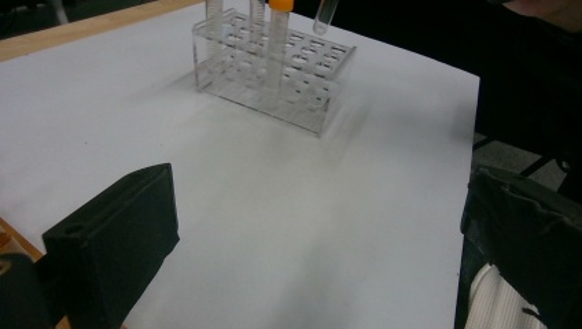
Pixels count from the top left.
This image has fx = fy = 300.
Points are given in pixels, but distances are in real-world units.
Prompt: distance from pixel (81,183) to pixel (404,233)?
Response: 0.258m

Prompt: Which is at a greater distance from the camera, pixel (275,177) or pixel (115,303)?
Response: pixel (275,177)

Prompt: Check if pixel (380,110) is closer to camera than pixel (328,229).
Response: no

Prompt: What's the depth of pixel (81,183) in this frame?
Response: 0.229m

